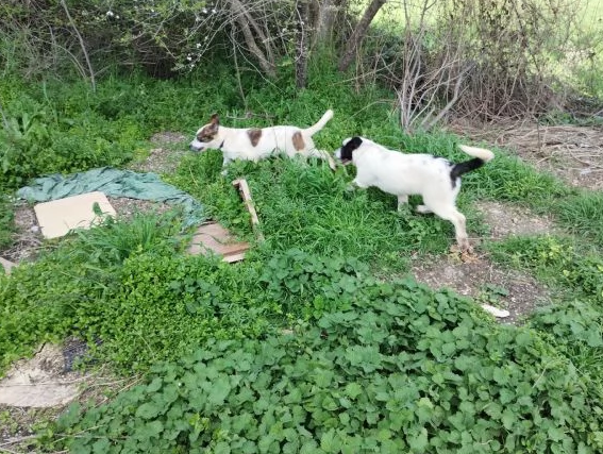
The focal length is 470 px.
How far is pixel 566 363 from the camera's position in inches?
116

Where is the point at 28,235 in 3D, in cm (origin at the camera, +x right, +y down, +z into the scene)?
(-246, 8, 424)

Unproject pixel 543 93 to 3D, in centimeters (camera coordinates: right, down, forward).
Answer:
(323, -179, 625)

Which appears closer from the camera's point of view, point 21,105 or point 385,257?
point 385,257

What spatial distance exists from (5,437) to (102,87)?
480 centimetres

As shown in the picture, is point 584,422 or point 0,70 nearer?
point 584,422

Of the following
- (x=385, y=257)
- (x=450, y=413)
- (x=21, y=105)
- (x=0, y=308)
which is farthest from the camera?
(x=21, y=105)

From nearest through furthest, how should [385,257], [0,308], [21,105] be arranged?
1. [0,308]
2. [385,257]
3. [21,105]

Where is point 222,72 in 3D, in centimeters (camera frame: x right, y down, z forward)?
(-110, -216, 659)

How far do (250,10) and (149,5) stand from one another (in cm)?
117

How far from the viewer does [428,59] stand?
20.4 ft

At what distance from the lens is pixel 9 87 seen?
6.06 m

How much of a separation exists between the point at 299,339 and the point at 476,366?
1.13 metres

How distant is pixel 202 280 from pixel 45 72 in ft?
15.5

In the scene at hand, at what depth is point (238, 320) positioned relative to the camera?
3288 mm

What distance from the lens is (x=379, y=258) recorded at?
4047mm

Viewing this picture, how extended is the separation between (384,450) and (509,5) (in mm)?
5608

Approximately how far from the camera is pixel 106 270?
3544mm

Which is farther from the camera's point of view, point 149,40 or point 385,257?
point 149,40

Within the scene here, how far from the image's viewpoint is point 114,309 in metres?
3.34

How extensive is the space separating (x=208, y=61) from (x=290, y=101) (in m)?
1.65

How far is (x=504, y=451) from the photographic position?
8.36ft

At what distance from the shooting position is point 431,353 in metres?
3.03
